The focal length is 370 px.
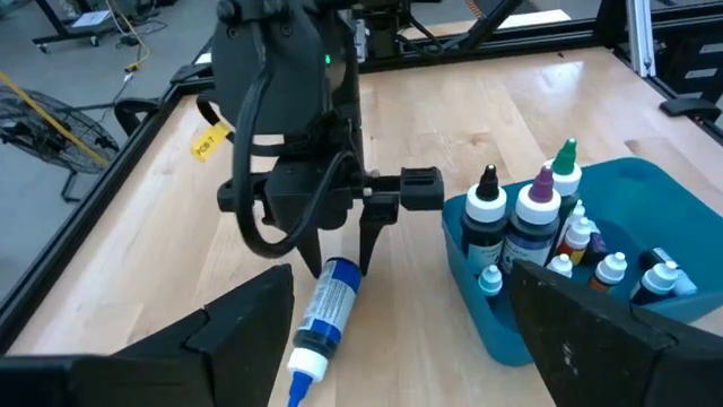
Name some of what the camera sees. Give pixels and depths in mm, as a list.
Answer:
- teal bin (498,334): 233 mm

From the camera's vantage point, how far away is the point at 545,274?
0.300ft

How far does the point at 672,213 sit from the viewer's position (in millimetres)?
287

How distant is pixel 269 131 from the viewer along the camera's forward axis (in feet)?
0.61

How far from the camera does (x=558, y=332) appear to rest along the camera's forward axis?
0.267 feet

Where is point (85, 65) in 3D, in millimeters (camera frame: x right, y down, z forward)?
(-2706, -1384, 3504)

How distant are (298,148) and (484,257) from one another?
161mm

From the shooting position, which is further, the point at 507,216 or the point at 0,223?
the point at 0,223

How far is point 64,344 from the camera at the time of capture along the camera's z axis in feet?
1.04

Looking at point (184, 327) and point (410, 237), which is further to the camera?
point (410, 237)

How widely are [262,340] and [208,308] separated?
15 mm

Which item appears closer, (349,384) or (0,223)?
(349,384)

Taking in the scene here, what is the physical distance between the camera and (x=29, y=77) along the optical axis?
3.46 meters

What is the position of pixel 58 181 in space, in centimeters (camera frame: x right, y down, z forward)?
(-183.0, -15.8, 215.9)

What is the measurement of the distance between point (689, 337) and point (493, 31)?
2.040 ft

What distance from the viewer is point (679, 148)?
1.313ft

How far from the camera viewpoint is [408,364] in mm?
266

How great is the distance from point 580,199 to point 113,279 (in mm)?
459
